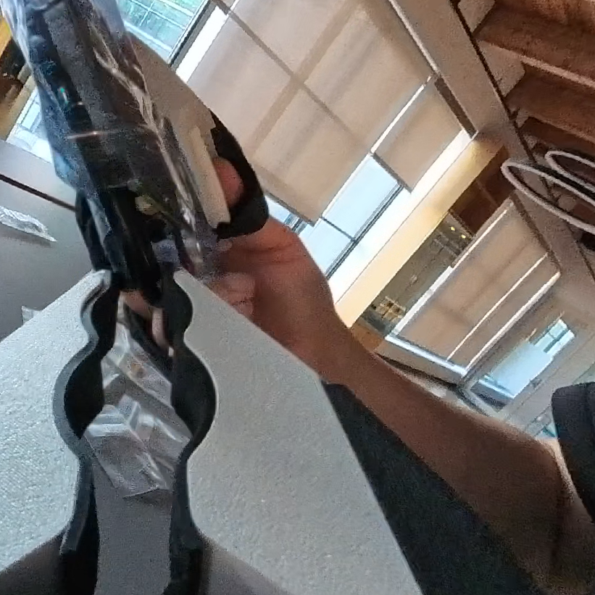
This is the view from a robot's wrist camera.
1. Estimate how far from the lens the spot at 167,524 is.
27.3 centimeters
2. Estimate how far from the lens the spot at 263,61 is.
458.8 centimeters
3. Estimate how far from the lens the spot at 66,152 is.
11.5 centimeters
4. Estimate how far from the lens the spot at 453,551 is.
7.5 centimeters
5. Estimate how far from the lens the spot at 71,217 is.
61.2 centimeters
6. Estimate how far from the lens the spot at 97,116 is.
11.4 centimeters
